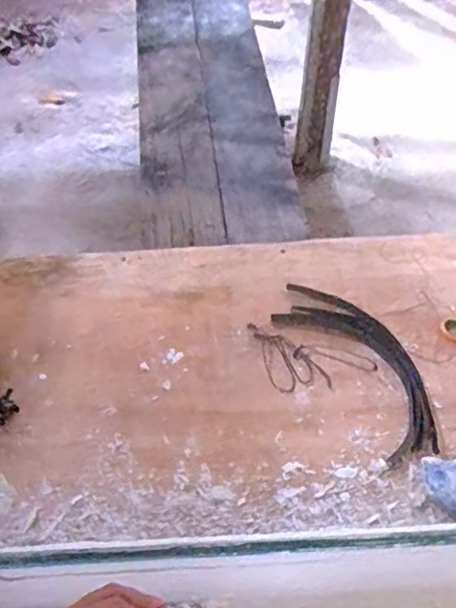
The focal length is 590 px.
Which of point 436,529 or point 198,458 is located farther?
point 198,458

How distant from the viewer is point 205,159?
152.8cm

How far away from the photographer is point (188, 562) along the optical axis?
1.700ft

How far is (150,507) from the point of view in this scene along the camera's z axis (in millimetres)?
615

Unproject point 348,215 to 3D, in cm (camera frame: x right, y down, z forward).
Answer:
(42.2, -30.4, 216.7)

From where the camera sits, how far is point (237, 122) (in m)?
1.610

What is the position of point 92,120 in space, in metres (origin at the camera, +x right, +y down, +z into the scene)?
(-0.579, -0.769, 2.620)

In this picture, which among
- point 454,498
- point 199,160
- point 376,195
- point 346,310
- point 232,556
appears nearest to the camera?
point 232,556

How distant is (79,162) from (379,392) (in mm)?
2000

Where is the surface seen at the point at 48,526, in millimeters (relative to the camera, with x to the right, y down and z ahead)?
(-189, 233, 594)

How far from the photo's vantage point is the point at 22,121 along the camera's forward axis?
2.671m

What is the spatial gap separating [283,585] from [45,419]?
0.344 metres

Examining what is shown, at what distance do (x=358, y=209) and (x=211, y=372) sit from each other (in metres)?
1.565

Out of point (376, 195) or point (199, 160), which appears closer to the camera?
point (199, 160)

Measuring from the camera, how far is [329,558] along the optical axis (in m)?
0.524

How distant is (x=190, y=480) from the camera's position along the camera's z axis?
25.09 inches

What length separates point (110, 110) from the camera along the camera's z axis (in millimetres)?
2614

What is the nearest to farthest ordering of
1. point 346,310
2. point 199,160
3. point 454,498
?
point 454,498, point 346,310, point 199,160

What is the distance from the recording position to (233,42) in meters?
1.927

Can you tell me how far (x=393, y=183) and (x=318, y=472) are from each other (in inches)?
67.97

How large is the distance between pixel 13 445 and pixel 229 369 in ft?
0.901

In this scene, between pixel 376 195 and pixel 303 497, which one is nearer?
pixel 303 497

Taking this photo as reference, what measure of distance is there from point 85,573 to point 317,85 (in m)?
1.843
